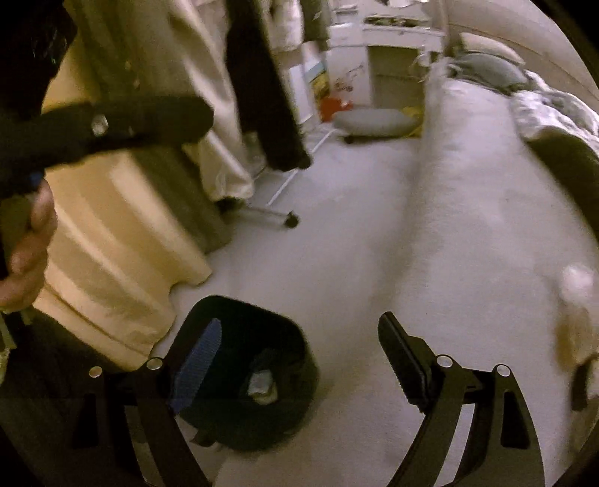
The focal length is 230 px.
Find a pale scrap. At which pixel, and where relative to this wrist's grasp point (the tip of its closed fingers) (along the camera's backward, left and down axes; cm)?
(262, 382), offset (-34.6, 8.8, 27.0)

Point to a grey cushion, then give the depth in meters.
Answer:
(374, 122), 1.036 meters

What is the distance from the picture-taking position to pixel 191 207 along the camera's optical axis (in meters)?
0.652

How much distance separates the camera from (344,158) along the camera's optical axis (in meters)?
1.029

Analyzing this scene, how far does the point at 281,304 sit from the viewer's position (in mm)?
647

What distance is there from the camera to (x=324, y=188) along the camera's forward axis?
91.3cm

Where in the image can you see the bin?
(259,340)

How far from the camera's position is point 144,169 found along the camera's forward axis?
0.475 meters

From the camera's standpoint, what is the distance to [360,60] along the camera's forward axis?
1023 mm

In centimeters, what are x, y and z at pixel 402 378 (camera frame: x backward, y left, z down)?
(-7.8, -4.3, 5.2)

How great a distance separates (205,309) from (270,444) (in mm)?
244

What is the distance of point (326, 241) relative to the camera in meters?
0.747

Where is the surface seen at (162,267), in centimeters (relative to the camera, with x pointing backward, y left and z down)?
(-63.0, 42.9, 4.6)

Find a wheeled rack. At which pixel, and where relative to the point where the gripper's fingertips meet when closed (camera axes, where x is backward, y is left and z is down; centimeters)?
(290, 219), offset (-66.8, 3.1, -15.1)

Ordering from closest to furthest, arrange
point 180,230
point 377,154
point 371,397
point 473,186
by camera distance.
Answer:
point 371,397 < point 473,186 < point 180,230 < point 377,154

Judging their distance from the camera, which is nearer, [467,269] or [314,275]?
[467,269]

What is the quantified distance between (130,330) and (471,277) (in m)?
0.778

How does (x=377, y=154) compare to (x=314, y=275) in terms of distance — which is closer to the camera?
(x=314, y=275)

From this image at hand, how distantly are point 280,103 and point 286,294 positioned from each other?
50.6 cm

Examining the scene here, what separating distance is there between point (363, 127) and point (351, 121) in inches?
2.79

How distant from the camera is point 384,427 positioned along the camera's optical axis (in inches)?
4.19
